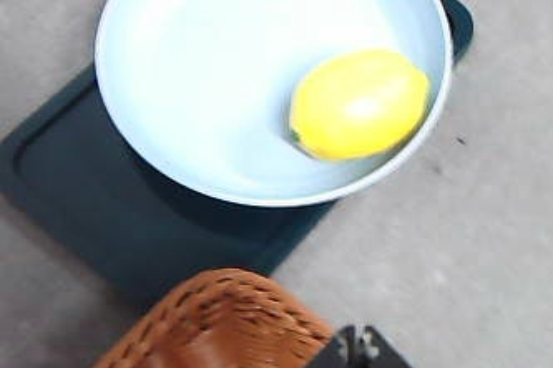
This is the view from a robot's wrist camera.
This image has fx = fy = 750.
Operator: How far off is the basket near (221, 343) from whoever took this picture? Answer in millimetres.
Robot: 365
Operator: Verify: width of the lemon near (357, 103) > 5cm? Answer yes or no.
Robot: Yes.
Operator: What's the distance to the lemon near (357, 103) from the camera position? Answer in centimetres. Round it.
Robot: 39
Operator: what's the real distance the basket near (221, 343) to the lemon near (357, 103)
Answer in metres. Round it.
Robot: 0.14
